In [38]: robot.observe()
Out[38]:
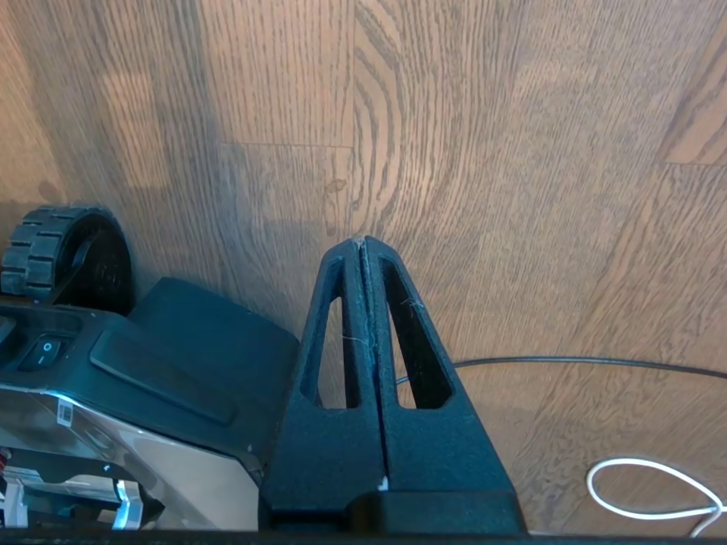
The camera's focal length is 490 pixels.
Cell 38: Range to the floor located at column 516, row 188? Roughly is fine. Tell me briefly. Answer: Depth: 448 millimetres.
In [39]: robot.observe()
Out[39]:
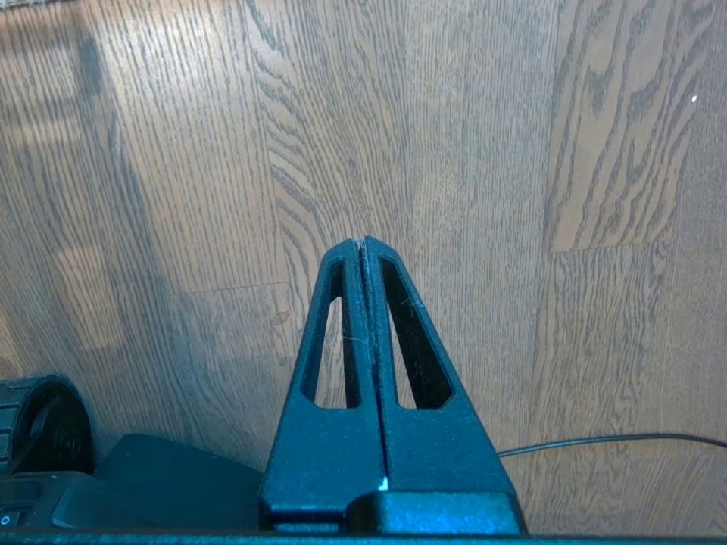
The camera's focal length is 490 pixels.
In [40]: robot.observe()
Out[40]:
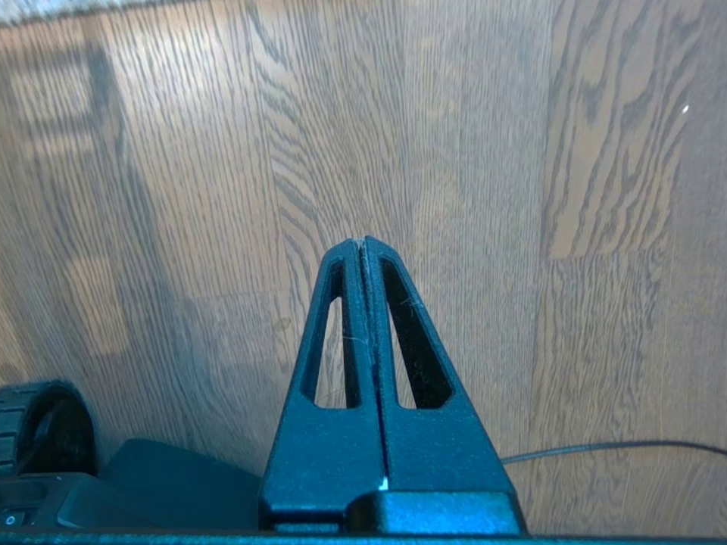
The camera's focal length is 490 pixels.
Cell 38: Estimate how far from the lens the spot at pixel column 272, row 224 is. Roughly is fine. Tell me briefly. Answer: That's 501 millimetres.
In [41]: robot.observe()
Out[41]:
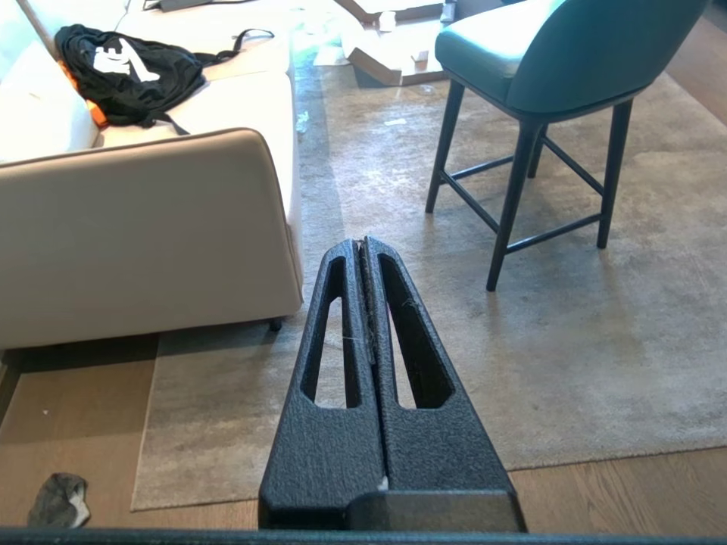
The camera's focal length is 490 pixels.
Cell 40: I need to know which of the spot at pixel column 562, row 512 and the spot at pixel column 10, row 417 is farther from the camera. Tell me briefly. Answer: The spot at pixel column 562, row 512 lies farther out.
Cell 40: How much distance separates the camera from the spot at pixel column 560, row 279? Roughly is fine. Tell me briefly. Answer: I'd estimate 508 millimetres.
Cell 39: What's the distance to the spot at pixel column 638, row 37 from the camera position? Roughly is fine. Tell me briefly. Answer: Roughly 422 millimetres.
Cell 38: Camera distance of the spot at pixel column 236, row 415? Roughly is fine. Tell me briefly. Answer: Roughly 400 millimetres from the viewpoint.
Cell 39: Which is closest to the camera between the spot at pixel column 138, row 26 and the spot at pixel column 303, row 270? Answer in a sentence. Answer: The spot at pixel column 138, row 26 is closer to the camera.
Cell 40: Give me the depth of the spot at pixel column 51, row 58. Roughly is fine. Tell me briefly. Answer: Somewhere near 397 millimetres.
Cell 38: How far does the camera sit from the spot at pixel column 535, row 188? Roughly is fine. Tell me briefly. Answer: Roughly 446 millimetres from the viewpoint.
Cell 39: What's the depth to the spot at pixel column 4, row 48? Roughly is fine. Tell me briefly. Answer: It's about 381 millimetres away.
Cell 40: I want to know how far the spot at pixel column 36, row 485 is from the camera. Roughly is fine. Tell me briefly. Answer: 347 millimetres from the camera.
